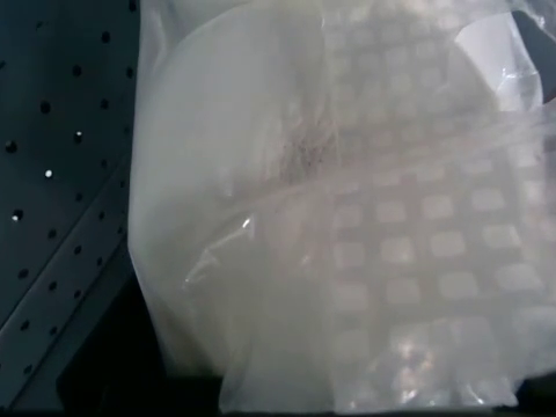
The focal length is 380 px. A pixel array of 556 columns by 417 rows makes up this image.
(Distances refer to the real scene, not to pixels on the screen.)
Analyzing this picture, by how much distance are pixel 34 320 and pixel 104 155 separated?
0.11 metres

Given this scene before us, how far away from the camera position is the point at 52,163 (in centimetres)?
20.8

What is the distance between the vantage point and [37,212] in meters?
0.21

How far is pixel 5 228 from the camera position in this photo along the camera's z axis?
19.4cm

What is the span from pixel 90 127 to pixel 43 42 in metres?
0.05

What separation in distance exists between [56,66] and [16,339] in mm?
154

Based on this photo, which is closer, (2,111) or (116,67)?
(2,111)

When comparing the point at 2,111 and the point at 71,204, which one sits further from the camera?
the point at 71,204

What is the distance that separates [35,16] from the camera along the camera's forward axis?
0.18 m

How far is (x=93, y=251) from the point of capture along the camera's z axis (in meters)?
0.25

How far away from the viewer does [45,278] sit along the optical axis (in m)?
0.22

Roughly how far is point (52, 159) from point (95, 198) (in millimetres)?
40

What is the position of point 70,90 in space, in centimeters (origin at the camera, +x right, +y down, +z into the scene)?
(-11.1, -6.3, 20.5)

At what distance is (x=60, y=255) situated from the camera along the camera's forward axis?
22.8 centimetres

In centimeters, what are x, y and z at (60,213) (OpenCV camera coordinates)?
(-12.6, 0.3, 22.2)

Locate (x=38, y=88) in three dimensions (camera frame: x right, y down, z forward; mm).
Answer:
(-118, -59, 190)

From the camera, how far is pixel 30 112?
0.624ft

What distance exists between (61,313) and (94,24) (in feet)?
0.57

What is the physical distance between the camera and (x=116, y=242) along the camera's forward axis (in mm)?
267
